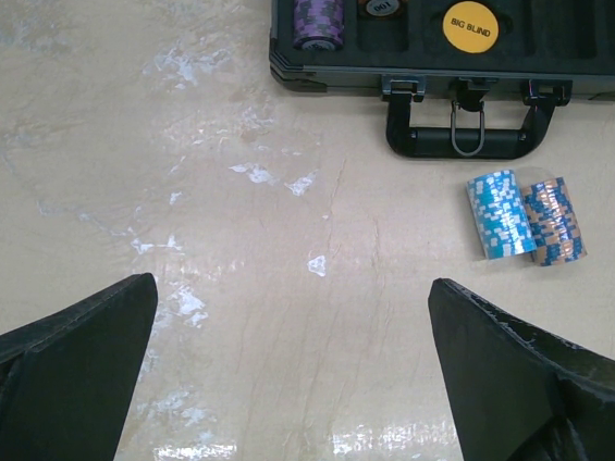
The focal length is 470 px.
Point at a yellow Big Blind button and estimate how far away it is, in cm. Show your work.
Location: (470, 23)
Opposite edges: (451, 7), (490, 47)
Apparent size = √((490 − 451)² + (47 − 7)²) = 56 px
Actual size ≈ 4.7 cm
Distance = focal length × actual size ÷ apparent size = 470 × 4.7 ÷ 56 = 39.4 cm
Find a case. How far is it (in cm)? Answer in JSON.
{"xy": [579, 9], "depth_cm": 39.9}
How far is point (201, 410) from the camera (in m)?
0.376
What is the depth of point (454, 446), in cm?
38.3
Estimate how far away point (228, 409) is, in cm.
37.7
